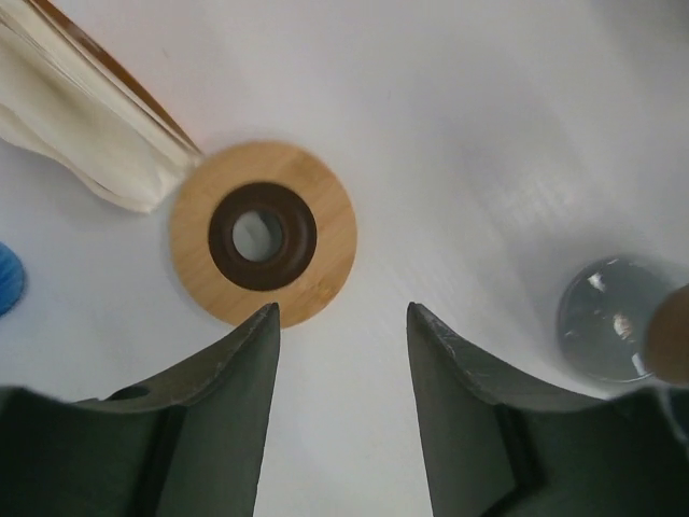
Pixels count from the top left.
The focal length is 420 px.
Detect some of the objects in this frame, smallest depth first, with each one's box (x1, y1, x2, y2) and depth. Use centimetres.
- dark brown ring: [208, 182, 318, 291], 25.8 cm
- round wooden coaster: [169, 142, 356, 327], 26.5 cm
- blue round object: [0, 242, 26, 317], 27.6 cm

